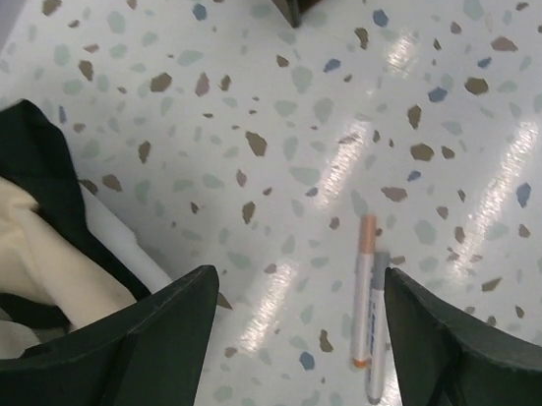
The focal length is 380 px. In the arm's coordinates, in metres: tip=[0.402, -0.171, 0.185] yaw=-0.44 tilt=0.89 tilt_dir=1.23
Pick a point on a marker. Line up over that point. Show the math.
Marker: at (359, 351)
Where the gripper would land: (332, 249)
Error right in the picture: about 0.024 m
Error up in the picture: about -0.083 m
Picture right, in the arm's axes = (cos(yaw), sin(yaw)) = (cos(-0.44), sin(-0.44)) = (0.905, -0.426)
Picture up, in the arm's axes = (-sin(yaw), cos(yaw)) = (0.426, 0.905)
Move = error right * picture right + error up * picture up = 0.024 * (0.905, -0.426) + (-0.083) * (0.426, 0.905) = (-0.014, -0.085) m
Goal = tip + move = (0.402, -0.171) + (-0.014, -0.085) = (0.388, -0.256) m
Length of the move = sqrt((-0.014)^2 + (-0.085)^2) = 0.086 m
Lined up to begin with (within 0.02 m)? 0.086 >= 0.02, so no
